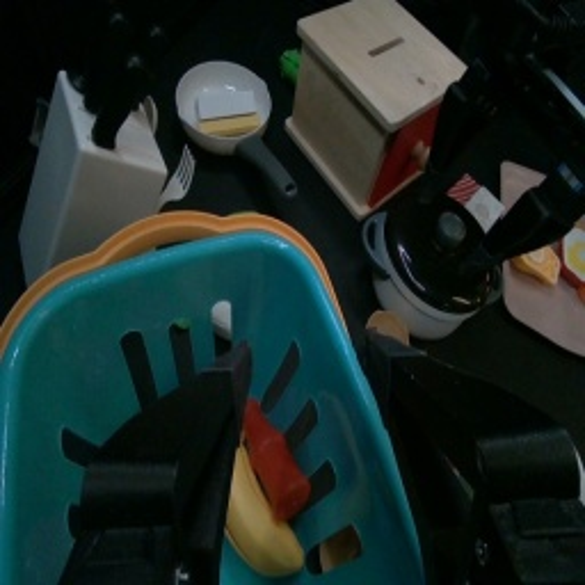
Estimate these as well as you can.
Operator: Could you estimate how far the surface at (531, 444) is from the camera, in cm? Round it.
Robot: 7 cm.
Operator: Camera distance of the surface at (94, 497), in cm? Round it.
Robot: 7 cm.
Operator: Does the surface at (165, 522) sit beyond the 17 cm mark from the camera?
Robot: No.
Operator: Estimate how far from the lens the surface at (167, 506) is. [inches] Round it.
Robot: 3 in.
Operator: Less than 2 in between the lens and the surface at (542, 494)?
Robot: No.
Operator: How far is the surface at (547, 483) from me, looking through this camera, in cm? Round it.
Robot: 7 cm.
